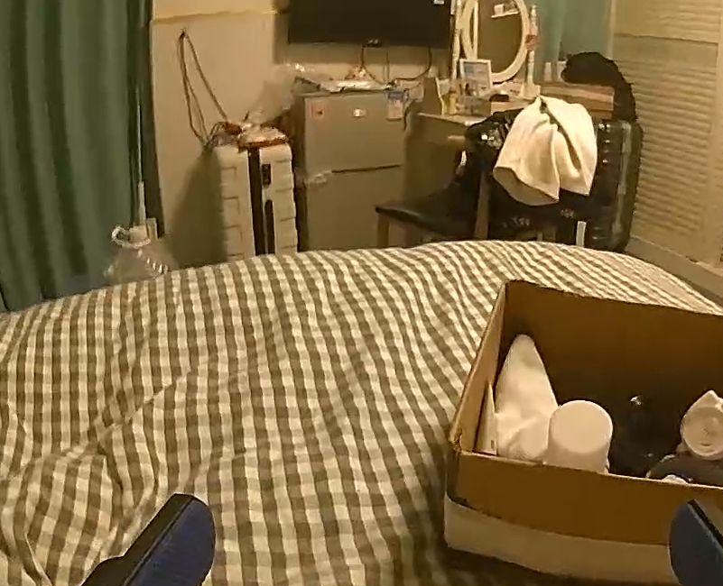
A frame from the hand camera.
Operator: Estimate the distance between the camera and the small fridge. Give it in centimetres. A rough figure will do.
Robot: 204
